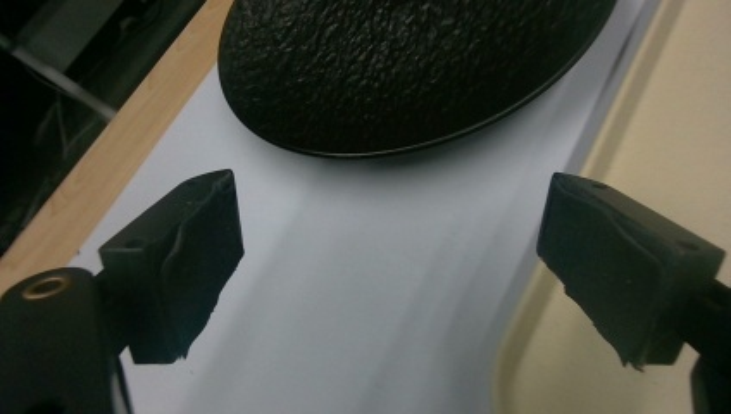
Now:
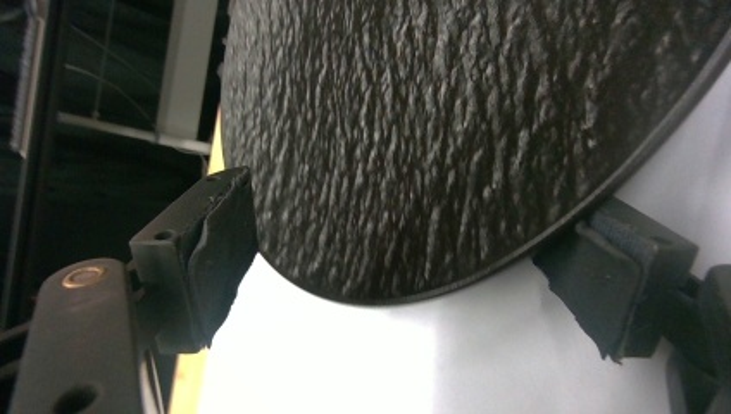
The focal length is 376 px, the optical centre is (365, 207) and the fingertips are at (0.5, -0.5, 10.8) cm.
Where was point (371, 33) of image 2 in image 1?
[382, 16]
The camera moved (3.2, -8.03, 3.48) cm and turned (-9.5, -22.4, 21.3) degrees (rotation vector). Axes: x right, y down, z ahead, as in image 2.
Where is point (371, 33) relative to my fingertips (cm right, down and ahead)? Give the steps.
In image 1: (382, 16)
Lens distortion: small
With the camera's turn undone = (382, 16) rotated by (9.5, 22.4, -21.3) degrees = (447, -107)
Disparity in y = -107 - 33 = -140 px
Pixels from centre = -107 - 207 = -314 px
Depth = (focal length * move down - pixels from centre * move ahead) / disparity = (376 * (-8.03) - (-314) * 3.48) / (-140) = (-3019.28 - (-1092.72)) / (-140) = -1926.56 / (-140) = 13.8 cm
Right of the camera = (x - centre x) * depth / focal length = (371 - 365) * 13.8 / 376 = 0.2 cm
Down from the camera = (y - centre y) * depth / focal length = (33 - 207) * 13.8 / 376 = -6.4 cm
From the fingertips = (right, down, depth) - fingertips = (0.2, -6.4, 13.8) - (0.5, -0.5, 10.8) = (-0.3, -5.9, 3.0) cm
Between the fingers? no
